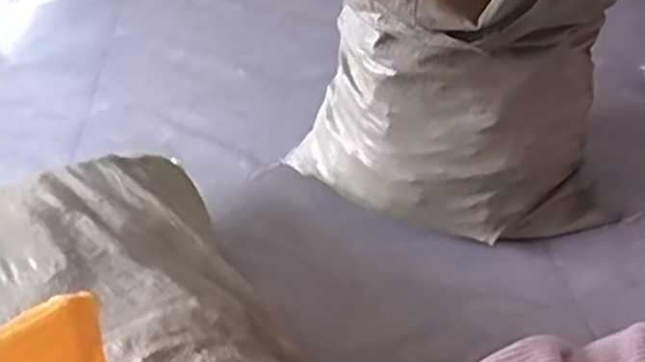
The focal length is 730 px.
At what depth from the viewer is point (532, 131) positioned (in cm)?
104.8

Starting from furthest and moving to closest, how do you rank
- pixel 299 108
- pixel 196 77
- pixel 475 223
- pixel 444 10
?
pixel 196 77 > pixel 299 108 > pixel 475 223 > pixel 444 10

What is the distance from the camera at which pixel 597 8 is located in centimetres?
99.5

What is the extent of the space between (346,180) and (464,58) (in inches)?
12.59

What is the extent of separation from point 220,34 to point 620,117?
3.334 ft

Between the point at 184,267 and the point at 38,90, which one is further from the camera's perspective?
the point at 38,90

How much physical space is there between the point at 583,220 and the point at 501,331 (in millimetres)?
286

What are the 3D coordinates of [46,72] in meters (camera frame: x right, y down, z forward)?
(-0.685, -0.276, 1.923)

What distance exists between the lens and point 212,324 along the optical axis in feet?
2.558

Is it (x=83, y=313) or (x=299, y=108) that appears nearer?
(x=83, y=313)

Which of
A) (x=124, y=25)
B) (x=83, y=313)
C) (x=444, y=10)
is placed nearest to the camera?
(x=83, y=313)

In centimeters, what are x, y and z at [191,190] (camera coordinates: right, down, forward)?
(-21.0, 1.3, 122.7)

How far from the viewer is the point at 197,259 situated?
3.185 ft

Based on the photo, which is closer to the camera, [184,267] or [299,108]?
[184,267]

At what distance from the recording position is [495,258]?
3.751 ft

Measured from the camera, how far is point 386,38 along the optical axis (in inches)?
38.58

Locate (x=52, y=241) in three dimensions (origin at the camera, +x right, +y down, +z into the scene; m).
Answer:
(-0.318, 0.070, 0.928)

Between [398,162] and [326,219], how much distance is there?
262mm

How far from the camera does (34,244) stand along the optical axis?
36.28 inches

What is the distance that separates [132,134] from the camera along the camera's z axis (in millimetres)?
1572

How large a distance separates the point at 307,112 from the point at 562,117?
24.49 inches

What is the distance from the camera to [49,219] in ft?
3.242

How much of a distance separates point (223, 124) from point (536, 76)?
2.480 ft
